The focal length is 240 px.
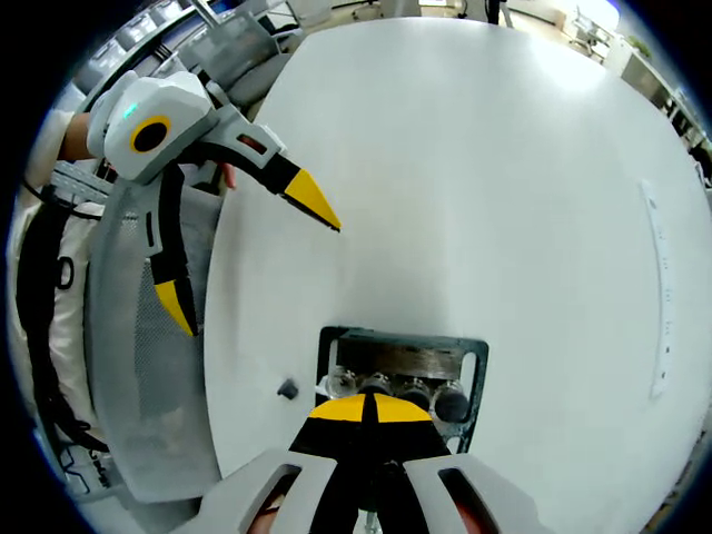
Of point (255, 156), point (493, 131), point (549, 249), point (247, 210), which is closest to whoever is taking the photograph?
point (255, 156)

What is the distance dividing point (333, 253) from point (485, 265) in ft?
0.434

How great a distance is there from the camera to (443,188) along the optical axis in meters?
0.195

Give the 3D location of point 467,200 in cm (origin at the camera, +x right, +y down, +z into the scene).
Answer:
(8.9, -7.3, 18.8)

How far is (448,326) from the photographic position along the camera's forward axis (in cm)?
17.8

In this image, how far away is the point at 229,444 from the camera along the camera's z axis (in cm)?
20.7

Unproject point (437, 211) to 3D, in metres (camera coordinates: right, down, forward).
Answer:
(0.061, -0.061, 0.193)

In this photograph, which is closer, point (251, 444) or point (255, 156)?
point (255, 156)

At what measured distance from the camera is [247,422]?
8.07 inches

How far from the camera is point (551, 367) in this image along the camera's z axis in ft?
0.498

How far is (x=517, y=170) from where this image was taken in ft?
0.593

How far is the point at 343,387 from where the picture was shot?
142 mm

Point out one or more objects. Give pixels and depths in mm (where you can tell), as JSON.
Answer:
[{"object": "dark green vise", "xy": [403, 353], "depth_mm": 141}, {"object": "white strip", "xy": [665, 292]}]

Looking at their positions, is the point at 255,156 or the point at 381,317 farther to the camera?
the point at 381,317

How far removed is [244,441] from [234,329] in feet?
0.449

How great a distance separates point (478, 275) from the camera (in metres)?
0.179

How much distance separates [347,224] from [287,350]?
0.426 feet

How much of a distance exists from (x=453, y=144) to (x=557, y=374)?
243 mm
